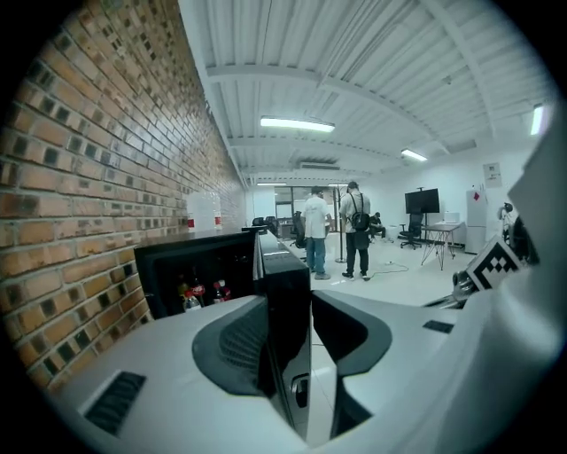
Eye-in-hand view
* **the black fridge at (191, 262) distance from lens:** 0.5 m
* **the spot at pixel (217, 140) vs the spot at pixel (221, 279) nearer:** the spot at pixel (221, 279)
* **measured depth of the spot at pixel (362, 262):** 2.0 m
